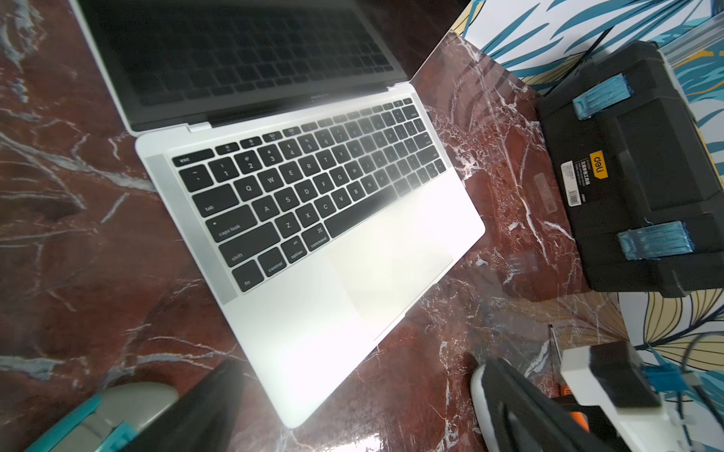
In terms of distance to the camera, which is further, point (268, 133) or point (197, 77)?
point (268, 133)

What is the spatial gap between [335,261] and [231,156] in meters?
0.11

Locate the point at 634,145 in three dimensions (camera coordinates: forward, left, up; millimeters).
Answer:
(434, -469, 127)

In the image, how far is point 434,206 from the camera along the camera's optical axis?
303mm

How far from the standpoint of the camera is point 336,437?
194mm

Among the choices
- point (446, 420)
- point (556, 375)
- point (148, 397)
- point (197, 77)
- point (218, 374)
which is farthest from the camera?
point (556, 375)

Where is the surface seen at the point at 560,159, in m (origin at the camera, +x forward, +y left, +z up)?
(0.527, -0.415, 0.125)

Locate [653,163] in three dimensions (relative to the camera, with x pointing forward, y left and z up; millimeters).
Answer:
(416, -480, 94)

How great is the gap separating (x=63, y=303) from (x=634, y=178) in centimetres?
70.1

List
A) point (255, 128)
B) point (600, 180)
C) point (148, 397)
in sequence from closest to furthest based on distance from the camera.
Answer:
point (148, 397) < point (255, 128) < point (600, 180)

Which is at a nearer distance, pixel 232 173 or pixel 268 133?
pixel 232 173

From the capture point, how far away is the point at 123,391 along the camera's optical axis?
13.3 cm

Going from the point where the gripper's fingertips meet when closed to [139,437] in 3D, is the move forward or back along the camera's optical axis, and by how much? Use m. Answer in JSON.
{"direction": "back", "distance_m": 0.035}

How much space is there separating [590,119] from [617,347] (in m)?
0.47

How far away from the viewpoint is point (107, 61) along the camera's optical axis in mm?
122

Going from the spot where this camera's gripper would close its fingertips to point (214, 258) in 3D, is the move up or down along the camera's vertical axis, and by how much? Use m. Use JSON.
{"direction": "up", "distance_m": 0.028}

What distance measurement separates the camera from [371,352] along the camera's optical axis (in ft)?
0.74

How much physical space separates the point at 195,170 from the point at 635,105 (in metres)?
0.66

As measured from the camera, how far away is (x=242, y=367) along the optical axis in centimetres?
17.3

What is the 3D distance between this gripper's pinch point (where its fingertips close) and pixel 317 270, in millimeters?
121

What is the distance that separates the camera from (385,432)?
21.4cm

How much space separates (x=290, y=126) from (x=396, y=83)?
0.539ft

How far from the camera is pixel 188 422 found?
0.219 ft

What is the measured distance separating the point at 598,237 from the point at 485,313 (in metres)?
0.34

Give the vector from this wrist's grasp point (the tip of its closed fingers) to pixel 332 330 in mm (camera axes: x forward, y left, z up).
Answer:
(109, 23, -30)

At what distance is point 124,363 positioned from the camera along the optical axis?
14.4 cm

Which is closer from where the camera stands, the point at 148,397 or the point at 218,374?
the point at 218,374
